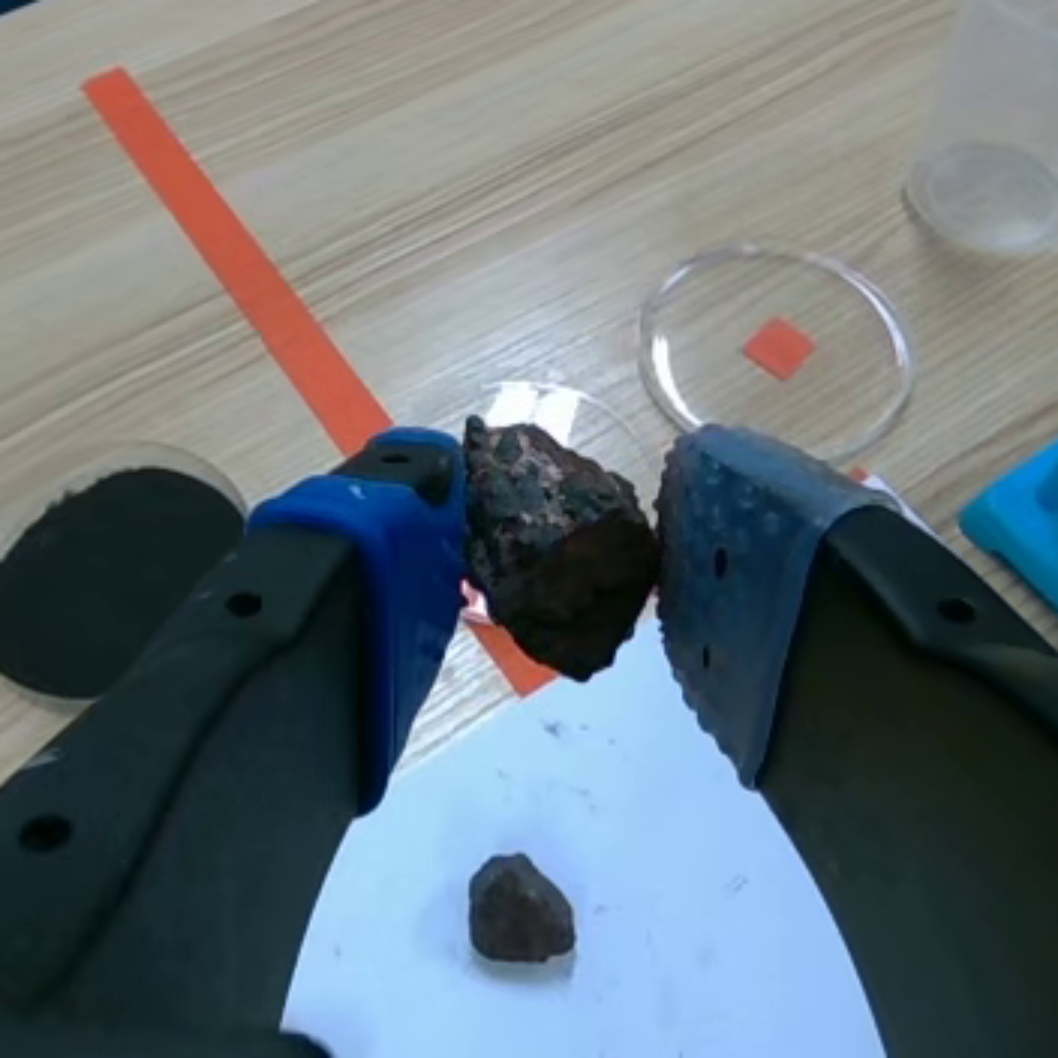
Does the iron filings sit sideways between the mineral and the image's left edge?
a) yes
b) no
a
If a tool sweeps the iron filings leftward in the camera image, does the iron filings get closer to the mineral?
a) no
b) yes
a
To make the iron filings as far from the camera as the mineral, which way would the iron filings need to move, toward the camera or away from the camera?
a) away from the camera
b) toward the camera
b
